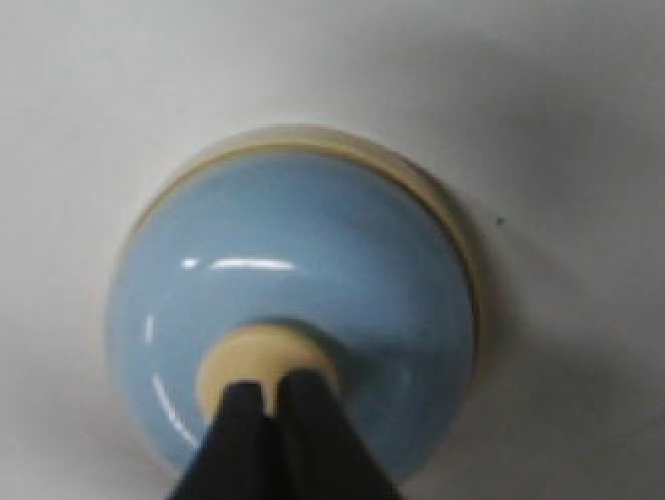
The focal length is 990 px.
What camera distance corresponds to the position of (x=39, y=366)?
18.4 centimetres

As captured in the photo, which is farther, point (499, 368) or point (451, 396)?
point (499, 368)

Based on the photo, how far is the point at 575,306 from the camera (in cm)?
17.7

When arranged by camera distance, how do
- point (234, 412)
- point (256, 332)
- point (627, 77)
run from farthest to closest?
1. point (627, 77)
2. point (256, 332)
3. point (234, 412)

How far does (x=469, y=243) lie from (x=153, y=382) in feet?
0.20

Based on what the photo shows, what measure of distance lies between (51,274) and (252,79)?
52mm

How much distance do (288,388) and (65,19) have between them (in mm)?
92

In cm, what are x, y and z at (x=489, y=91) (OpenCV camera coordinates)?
(2.7, -2.7, 16.9)

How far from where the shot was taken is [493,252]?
17.5cm

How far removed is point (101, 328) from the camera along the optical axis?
18.2 cm

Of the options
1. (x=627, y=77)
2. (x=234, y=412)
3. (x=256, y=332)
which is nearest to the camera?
(x=234, y=412)

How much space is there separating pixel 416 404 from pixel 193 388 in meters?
0.03

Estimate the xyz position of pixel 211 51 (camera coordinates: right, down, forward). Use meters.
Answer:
(-0.021, -0.035, 0.170)

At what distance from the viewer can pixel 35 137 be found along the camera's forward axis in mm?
175

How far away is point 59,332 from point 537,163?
92mm

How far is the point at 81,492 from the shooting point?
18.9 centimetres

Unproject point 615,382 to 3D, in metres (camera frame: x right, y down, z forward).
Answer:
(0.049, 0.023, 0.180)

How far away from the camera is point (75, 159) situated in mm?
175

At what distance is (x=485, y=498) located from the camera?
18.6 centimetres

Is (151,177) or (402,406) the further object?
(151,177)

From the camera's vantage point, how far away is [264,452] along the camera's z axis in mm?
97

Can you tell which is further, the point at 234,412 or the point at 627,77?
the point at 627,77
